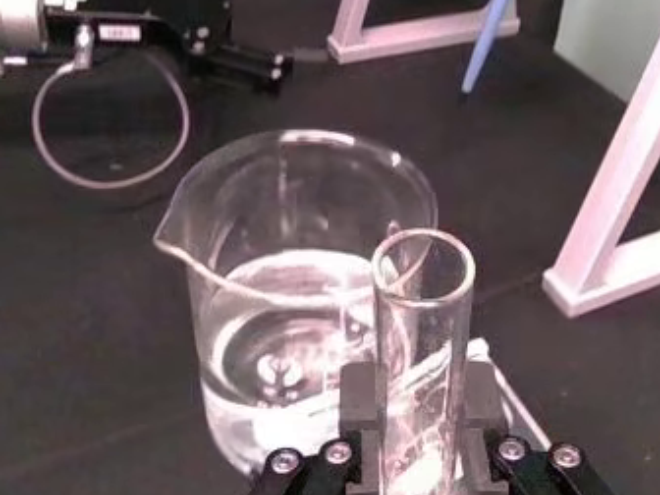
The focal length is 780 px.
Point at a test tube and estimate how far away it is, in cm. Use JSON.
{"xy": [413, 342], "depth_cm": 13.3}
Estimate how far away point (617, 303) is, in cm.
40.7
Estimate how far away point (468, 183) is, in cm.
48.7
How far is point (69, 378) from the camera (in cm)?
35.2
